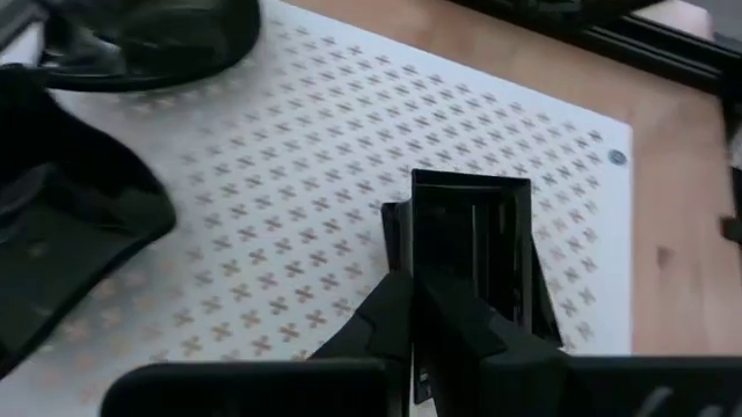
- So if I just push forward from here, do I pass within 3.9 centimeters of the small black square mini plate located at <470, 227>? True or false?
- True
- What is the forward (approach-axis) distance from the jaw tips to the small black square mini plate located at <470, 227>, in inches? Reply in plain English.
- Along the gripper's pointing direction, the small black square mini plate located at <470, 227> lies ahead of the fingertips by 1.0 inches.
